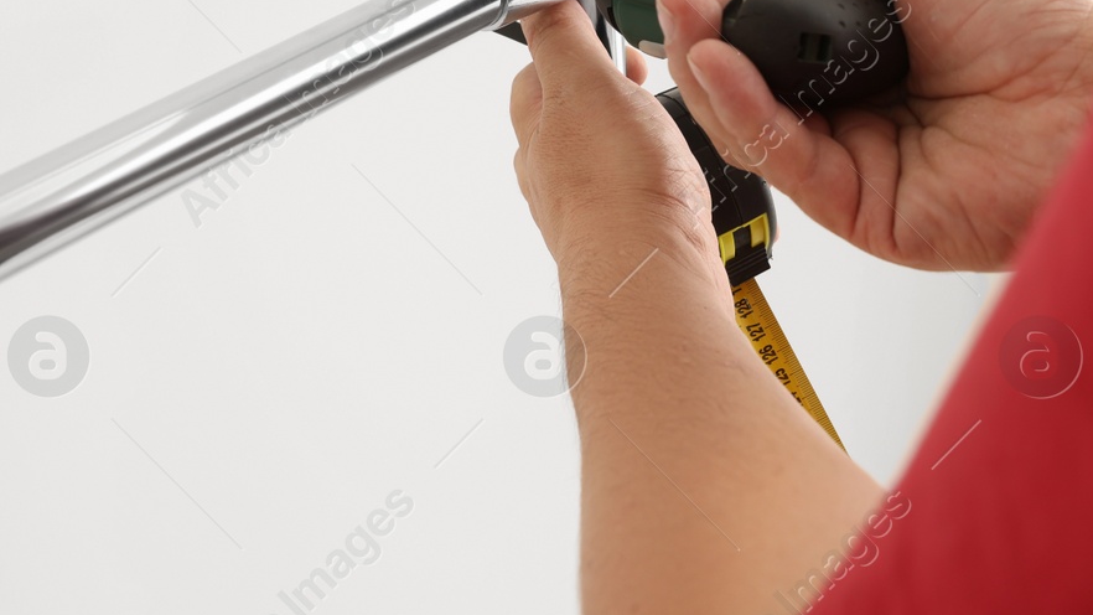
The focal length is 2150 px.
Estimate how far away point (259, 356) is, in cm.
93.9
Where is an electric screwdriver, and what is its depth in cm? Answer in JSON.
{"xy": [759, 17], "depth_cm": 70.9}
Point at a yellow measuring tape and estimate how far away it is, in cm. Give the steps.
Location: (768, 321)
Edge pixels: (733, 231), (843, 449)
Apparent size = sqrt((843 - 733)^2 + (449 - 231)^2) = 244 px
True size ≈ 9.3 cm
Depth = focal length * true size / apparent size = 2150 * 9.3 / 244 = 81.9 cm
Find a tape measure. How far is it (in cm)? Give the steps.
Location: (749, 258)
Edge pixels: (673, 87), (835, 440)
Apparent size = sqrt((835 - 673)^2 + (440 - 87)^2) = 388 px
True size ≈ 14.6 cm
Depth = focal length * true size / apparent size = 2150 * 14.6 / 388 = 80.9 cm
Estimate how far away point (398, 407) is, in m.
1.036
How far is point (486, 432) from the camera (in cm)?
110.5
